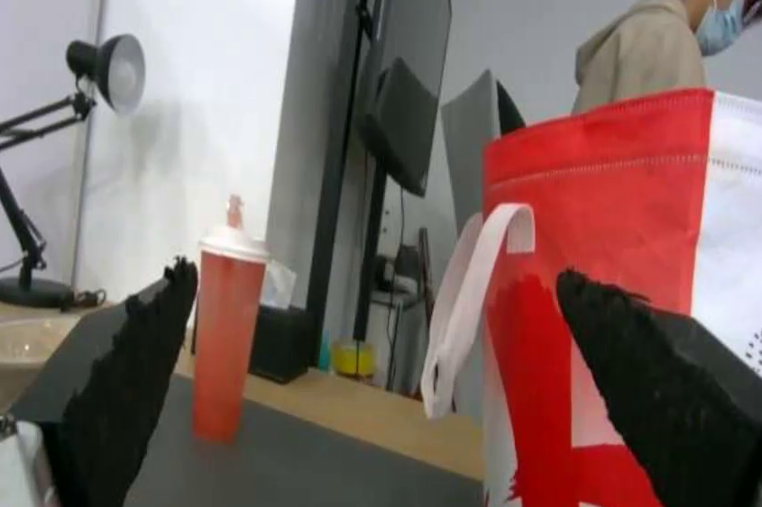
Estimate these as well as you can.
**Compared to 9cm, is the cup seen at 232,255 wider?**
No.

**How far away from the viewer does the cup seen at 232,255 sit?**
50.3cm.

